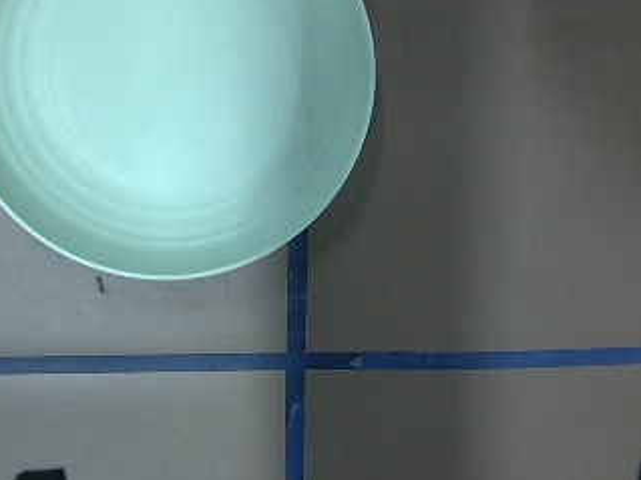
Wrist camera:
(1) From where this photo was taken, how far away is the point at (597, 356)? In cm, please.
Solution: Around 53.0cm.
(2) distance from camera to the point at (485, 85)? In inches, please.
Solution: That's 18.3in.
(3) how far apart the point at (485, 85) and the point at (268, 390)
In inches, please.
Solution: Roughly 8.0in.
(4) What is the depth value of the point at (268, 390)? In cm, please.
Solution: Its depth is about 52.5cm.
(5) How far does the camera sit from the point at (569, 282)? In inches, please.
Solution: It's about 20.1in away.
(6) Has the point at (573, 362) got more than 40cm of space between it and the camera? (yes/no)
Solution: yes
